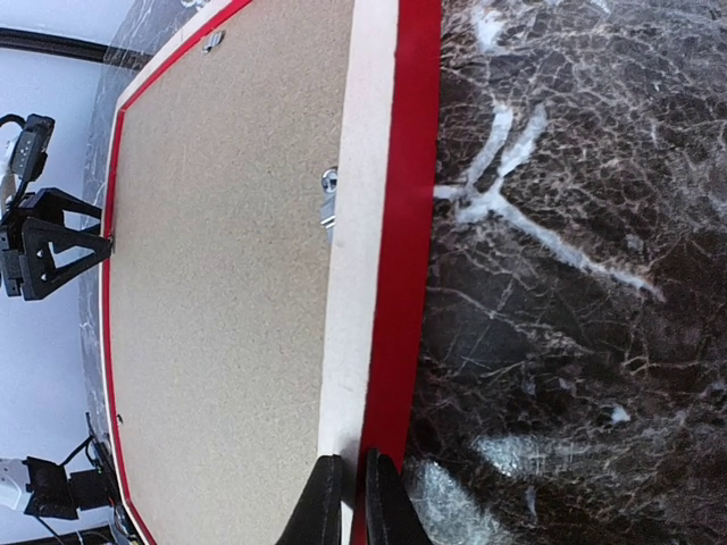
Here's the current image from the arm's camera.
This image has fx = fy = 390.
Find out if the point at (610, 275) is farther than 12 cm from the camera Nope
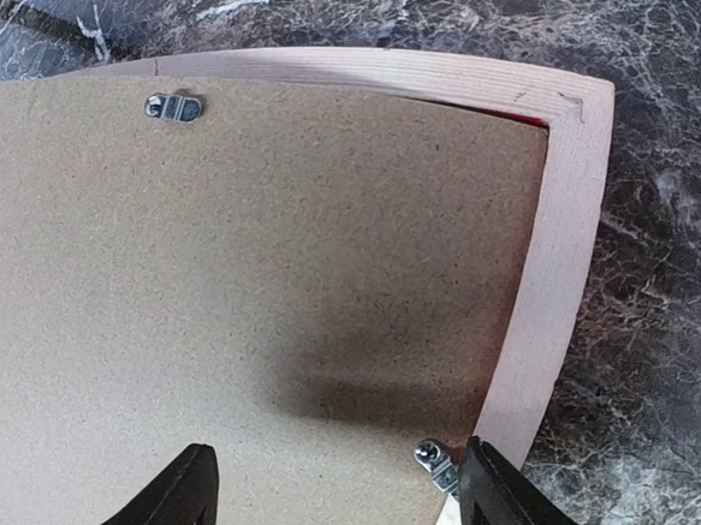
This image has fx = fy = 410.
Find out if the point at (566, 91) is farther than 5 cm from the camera Yep
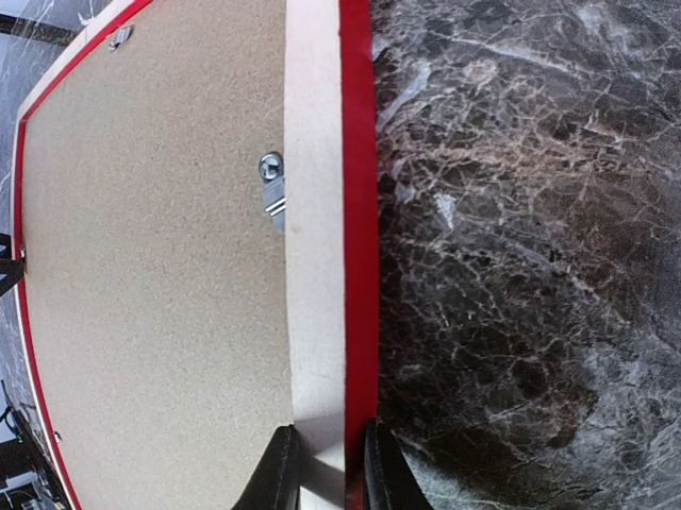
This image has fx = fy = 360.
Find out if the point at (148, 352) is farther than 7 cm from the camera Yep
